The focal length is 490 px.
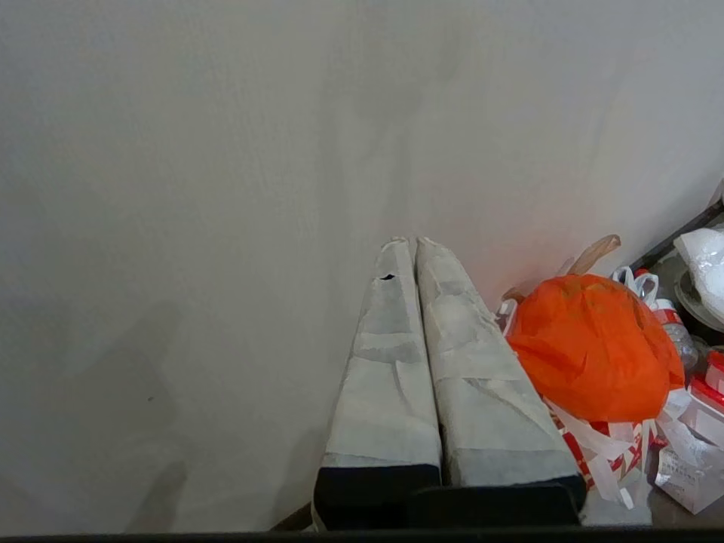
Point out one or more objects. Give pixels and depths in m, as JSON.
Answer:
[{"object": "tied orange-red plastic bag", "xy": [591, 348], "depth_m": 0.541}]

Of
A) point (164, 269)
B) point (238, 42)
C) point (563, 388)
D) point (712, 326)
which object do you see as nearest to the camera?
point (238, 42)

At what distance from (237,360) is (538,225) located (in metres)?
0.399

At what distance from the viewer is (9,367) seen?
0.300 metres

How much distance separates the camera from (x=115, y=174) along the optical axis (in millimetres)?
270

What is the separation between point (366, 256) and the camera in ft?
1.451

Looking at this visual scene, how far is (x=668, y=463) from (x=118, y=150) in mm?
831

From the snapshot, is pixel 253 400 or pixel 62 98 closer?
pixel 62 98

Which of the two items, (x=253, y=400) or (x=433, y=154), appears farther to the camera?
(x=253, y=400)

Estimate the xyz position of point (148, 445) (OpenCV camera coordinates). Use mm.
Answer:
(-182, 149, 418)

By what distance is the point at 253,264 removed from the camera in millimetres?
368

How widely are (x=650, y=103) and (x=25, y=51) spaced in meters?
0.644

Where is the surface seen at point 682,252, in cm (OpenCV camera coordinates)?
(59.9, -3.6, 90.6)

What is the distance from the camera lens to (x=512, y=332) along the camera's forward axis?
0.630m

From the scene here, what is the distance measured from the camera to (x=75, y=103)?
0.785 feet

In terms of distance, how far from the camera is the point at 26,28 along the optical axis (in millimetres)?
212

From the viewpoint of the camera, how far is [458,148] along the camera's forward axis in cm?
43.1

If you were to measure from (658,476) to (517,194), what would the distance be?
51.5cm
